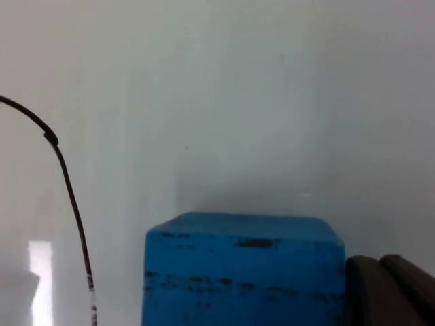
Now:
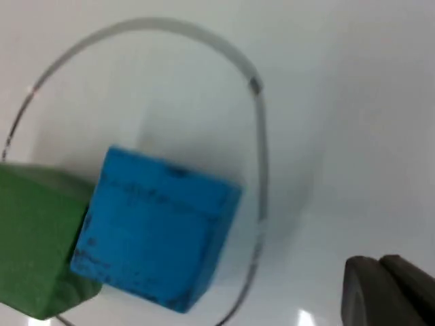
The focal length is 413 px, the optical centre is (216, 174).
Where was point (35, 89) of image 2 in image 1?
out of view
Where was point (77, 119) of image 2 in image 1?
out of view
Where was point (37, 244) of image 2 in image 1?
out of view
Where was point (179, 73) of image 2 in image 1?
out of view
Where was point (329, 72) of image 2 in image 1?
[153, 60]
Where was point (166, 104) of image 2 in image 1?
out of view
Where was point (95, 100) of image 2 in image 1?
out of view
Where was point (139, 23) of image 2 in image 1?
out of view
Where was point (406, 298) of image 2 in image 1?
on the gripper
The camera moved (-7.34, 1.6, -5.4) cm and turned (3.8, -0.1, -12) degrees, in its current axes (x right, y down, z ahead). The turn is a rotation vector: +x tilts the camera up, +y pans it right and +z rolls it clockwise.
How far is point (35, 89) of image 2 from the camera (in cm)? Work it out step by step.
Same point in image 1: out of view, so can't triangulate
Estimated depth ≈ 24.3 cm
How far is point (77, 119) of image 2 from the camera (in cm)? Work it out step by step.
Same point in image 1: out of view, so can't triangulate
Estimated depth ≈ 23.7 cm
